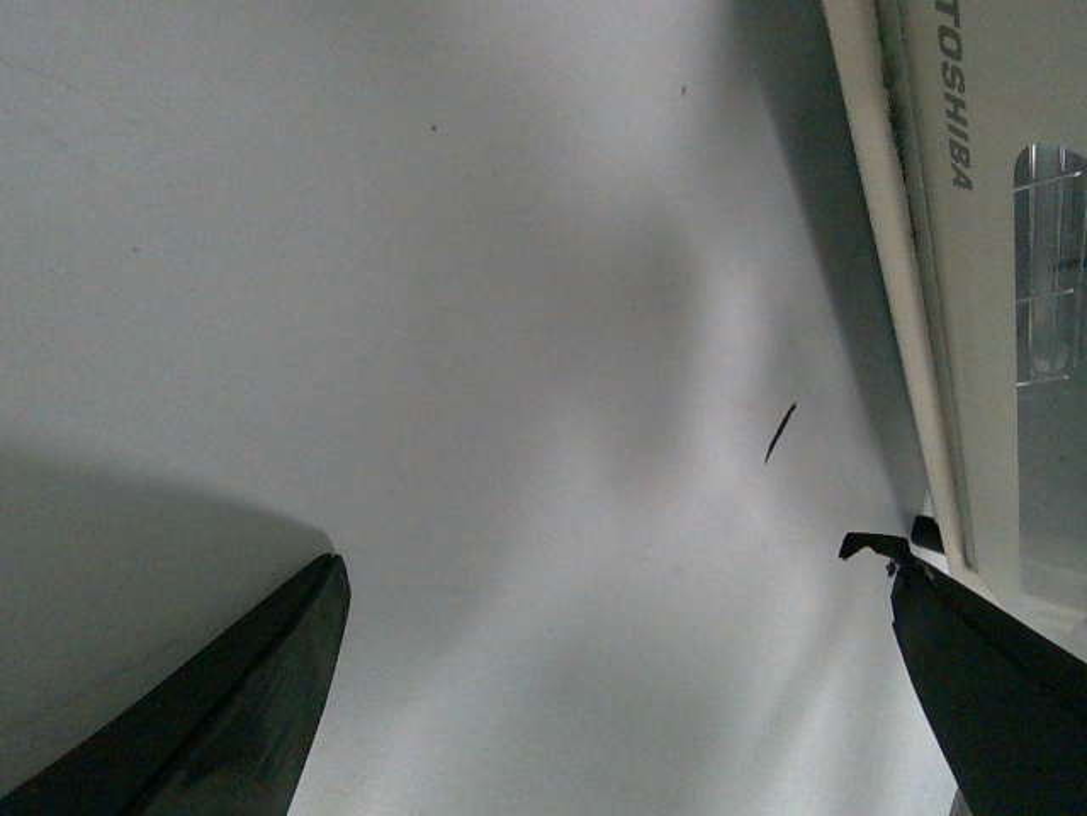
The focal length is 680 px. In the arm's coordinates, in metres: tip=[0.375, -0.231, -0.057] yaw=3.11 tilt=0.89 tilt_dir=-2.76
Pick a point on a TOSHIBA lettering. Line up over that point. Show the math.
TOSHIBA lettering: at (955, 101)
Spot straight below the gripper: (485, 519)
Error right in the image ≈ 0.072 m
Error up in the image ≈ 0.075 m
Image right, in the arm's axes = (cos(yaw), sin(yaw)) = (cos(3.11), sin(3.11)) = (-1.000, 0.032)
Image up, in the arm's axes = (-sin(yaw), cos(yaw)) = (-0.032, -1.000)
Move = error right * image right + error up * image up = 0.072 * (-1.000, 0.032) + 0.075 * (-0.032, -1.000) = (-0.074, -0.073) m
Target = tip + move = (0.375, -0.231) + (-0.074, -0.073) = (0.301, -0.304) m
Length of the move = sqrt((-0.074)^2 + (-0.073)^2) = 0.104 m
Already lined up (within 0.02 m)? 0.104 >= 0.02, so no
